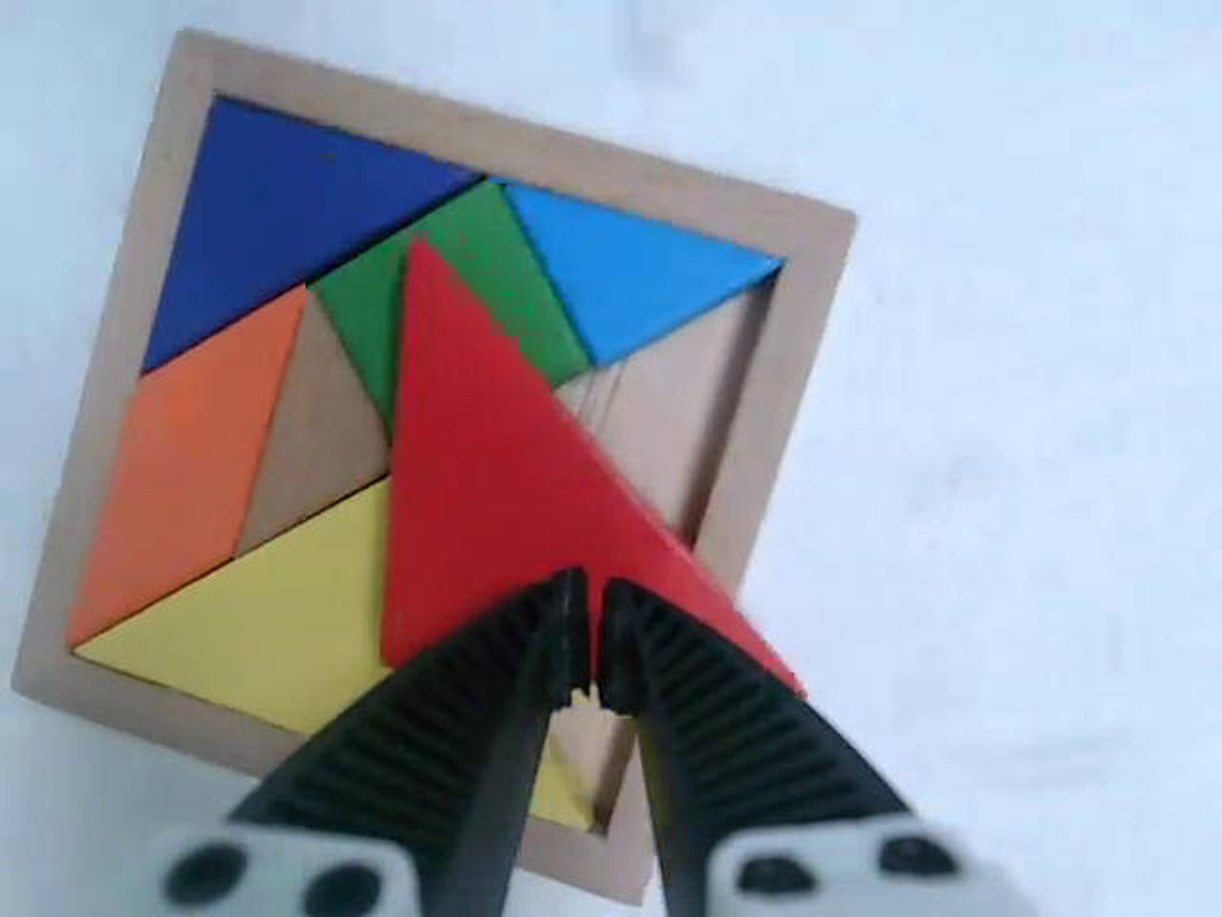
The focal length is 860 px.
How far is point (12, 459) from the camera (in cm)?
16.1
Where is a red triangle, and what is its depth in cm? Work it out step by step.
Location: (499, 497)
Opposite edges: (386, 658), (614, 466)
Apparent size = sqrt((614 - 386)^2 + (658 - 466)^2) = 298 px
Physical size: about 5.4 cm
Distance from the camera = focal length * physical size / apparent size = 860 * 5.4 / 298 = 15.6 cm
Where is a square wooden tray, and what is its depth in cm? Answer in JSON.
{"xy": [518, 157], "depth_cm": 14.6}
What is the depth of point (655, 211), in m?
0.143
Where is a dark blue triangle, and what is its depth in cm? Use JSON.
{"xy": [289, 191], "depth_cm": 15.1}
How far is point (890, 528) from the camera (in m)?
0.148
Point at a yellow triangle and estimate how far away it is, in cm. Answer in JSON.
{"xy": [270, 612], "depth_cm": 15.7}
